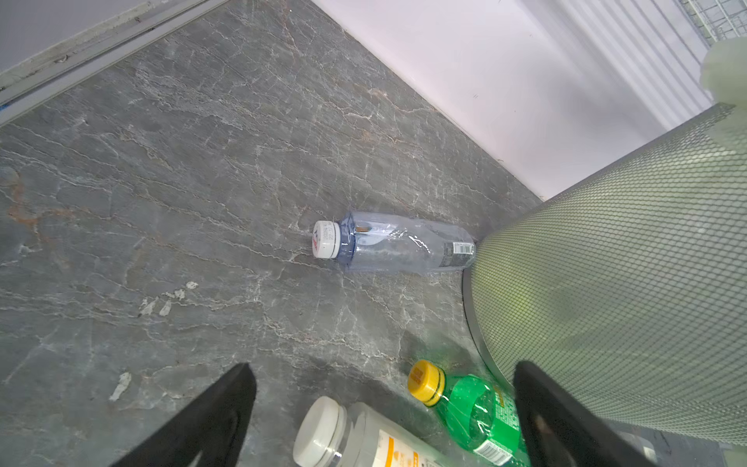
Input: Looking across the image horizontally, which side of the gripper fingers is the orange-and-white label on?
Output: right
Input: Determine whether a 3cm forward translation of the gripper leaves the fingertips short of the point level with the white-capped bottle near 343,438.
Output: yep
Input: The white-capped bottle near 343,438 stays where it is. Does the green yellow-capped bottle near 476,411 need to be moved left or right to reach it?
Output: left
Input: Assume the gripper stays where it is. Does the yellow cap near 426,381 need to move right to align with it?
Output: nope
